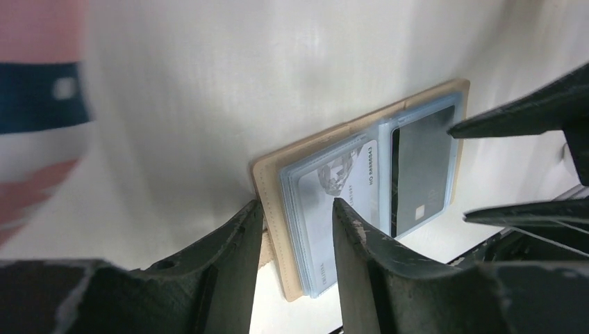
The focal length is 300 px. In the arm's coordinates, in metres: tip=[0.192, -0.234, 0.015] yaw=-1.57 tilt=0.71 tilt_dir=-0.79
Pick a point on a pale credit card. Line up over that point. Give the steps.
Pale credit card: pixel (344, 179)
Going straight down, the gripper lands at: (288, 199)
Error right in the picture ≈ 0.036 m
Error up in the picture ≈ 0.003 m
Picture right, in the arm's axes = (cos(yaw), sin(yaw)) = (cos(-1.57), sin(-1.57)) = (0.001, -1.000)
Picture up, in the arm's axes = (-sin(yaw), cos(yaw)) = (1.000, 0.001)
Move = error right × picture right + error up × picture up = 0.036 × (0.001, -1.000) + 0.003 × (1.000, 0.001) = (0.003, -0.036) m
New position = tip + move = (0.192, -0.234) + (0.003, -0.036) = (0.195, -0.270) m
Length of the move = √(0.003² + (-0.036)²) = 0.036 m
Lined up before the move (within 0.02 m)? 0.036 ≥ 0.02, so no
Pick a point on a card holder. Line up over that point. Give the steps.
Card holder: pixel (269, 165)
Going straight down, the gripper lands at: (288, 199)
Error right in the picture ≈ -0.010 m
Error up in the picture ≈ 0.021 m
Picture right, in the arm's axes = (cos(yaw), sin(yaw)) = (cos(-1.57), sin(-1.57)) = (0.001, -1.000)
Picture up, in the arm's axes = (-sin(yaw), cos(yaw)) = (1.000, 0.001)
Move = error right × picture right + error up × picture up = -0.010 × (0.001, -1.000) + 0.021 × (1.000, 0.001) = (0.021, 0.010) m
New position = tip + move = (0.192, -0.234) + (0.021, 0.010) = (0.213, -0.224) m
Length of the move = √(0.021² + 0.010²) = 0.023 m
Lined up before the move (within 0.02 m)? 0.023 ≥ 0.02, so no
